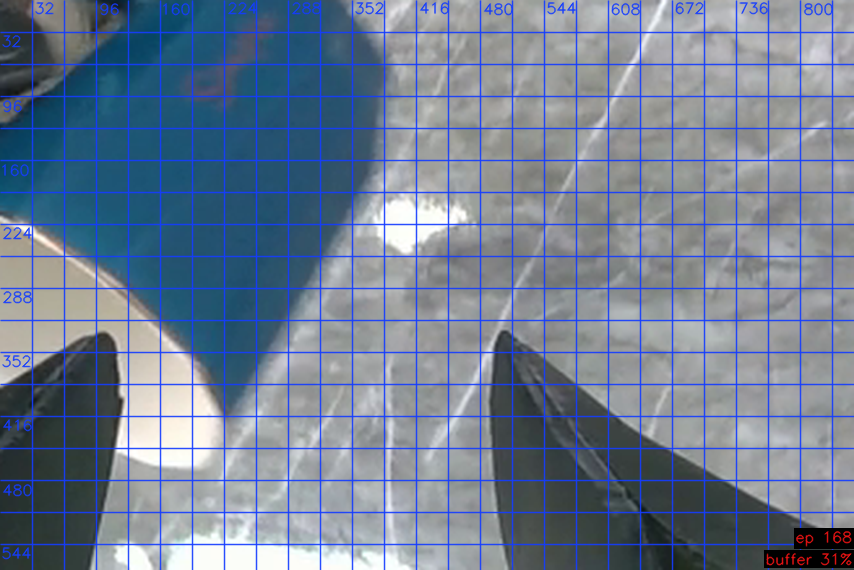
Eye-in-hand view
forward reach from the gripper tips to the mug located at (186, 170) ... 62 millimetres
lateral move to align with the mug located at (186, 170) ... left 25 millimetres
